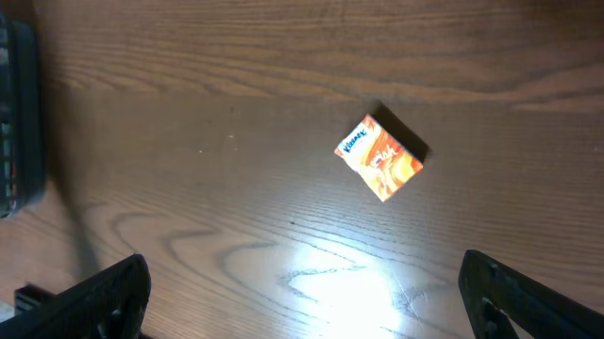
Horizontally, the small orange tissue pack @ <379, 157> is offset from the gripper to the right.
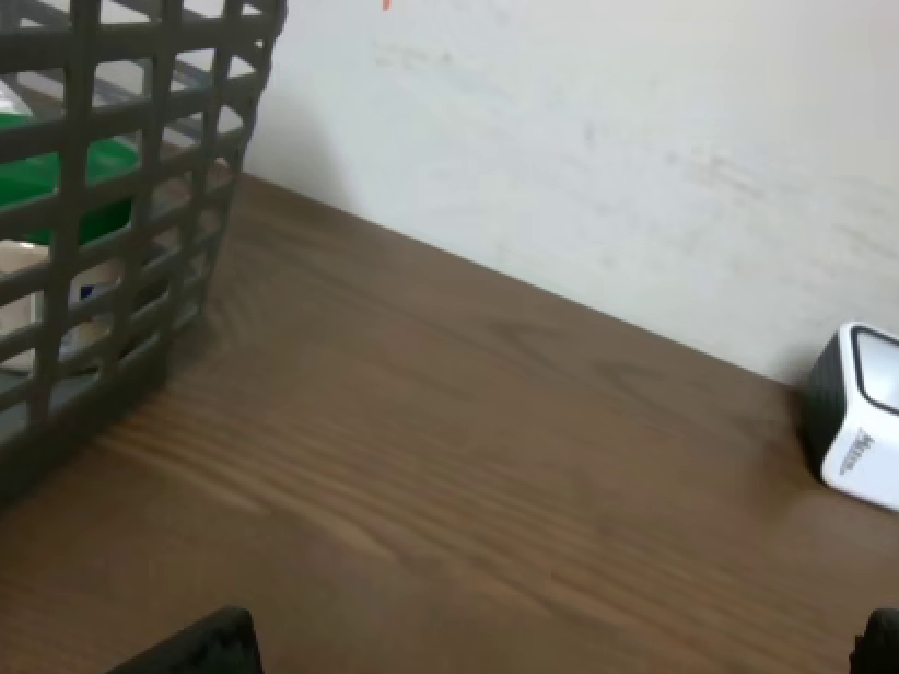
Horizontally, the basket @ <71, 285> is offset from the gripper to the left.
